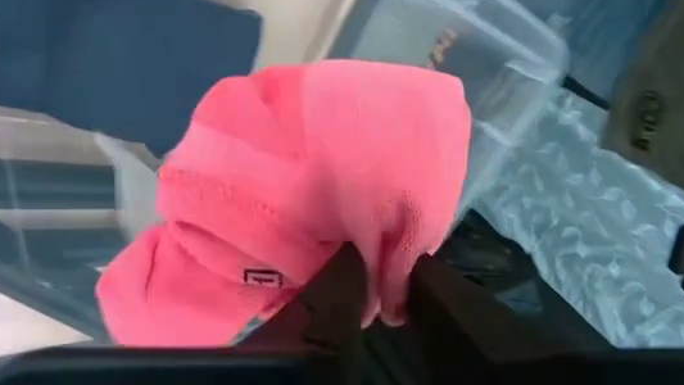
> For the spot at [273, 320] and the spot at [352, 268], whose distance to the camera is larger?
The spot at [352, 268]
